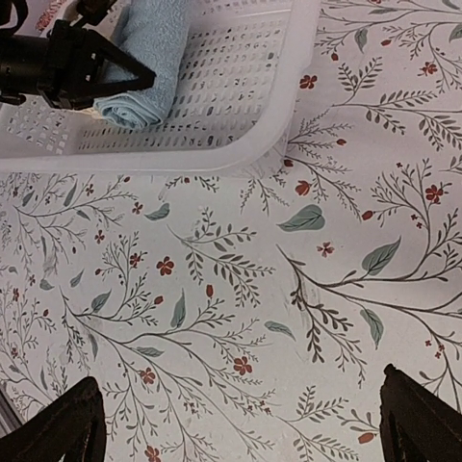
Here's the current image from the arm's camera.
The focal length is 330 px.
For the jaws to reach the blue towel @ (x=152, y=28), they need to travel 9 cm to the left, 15 cm up and 28 cm forward.
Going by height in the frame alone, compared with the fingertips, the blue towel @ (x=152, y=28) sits higher.
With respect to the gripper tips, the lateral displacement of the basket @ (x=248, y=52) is 1 cm to the right.
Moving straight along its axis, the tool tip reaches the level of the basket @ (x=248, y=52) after 28 cm.
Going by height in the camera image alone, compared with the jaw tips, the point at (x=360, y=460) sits lower.
